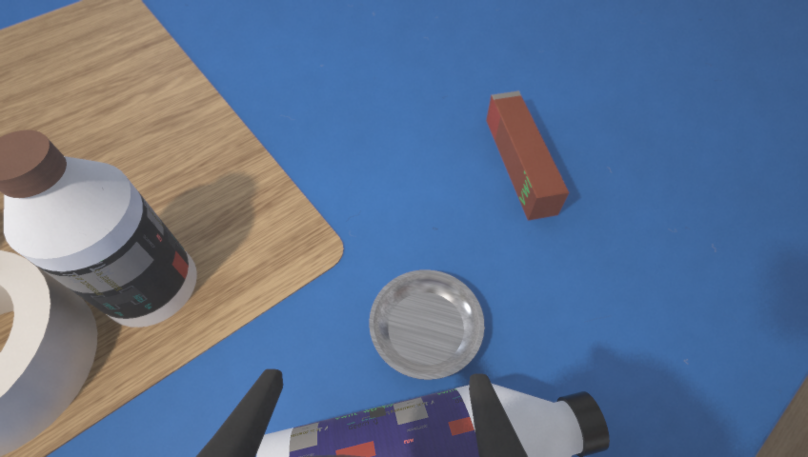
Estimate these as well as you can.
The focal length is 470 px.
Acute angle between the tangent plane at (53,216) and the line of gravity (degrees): 34
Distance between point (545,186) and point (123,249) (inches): 10.5
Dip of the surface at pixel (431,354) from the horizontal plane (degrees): 0
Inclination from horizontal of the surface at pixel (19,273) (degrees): 0
